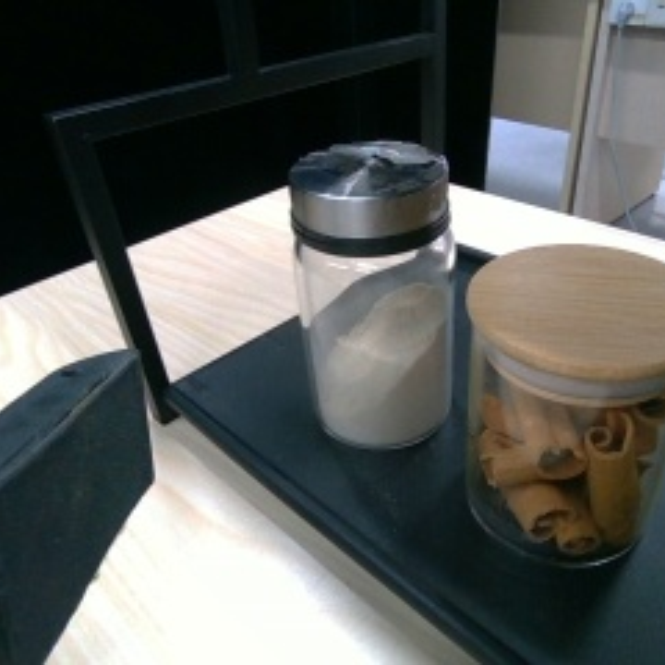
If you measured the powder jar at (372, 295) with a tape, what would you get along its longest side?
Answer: 0.111 metres
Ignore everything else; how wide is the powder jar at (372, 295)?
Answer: 0.053 metres
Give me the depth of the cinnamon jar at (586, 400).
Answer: 0.149 metres
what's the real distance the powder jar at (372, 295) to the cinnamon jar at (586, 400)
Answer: 0.073 metres
